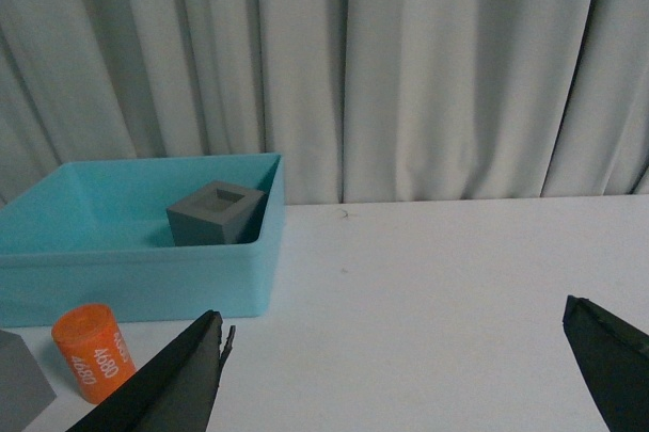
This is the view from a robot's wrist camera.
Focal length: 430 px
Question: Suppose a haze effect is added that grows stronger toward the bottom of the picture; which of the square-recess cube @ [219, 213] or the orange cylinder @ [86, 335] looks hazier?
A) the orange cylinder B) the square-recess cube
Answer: A

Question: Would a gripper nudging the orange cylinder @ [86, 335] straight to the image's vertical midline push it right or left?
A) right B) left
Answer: A

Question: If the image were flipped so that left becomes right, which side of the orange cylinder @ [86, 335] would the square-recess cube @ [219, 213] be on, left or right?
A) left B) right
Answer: A

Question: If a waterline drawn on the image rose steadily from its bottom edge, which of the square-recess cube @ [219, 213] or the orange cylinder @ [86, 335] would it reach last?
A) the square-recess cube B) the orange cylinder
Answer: A

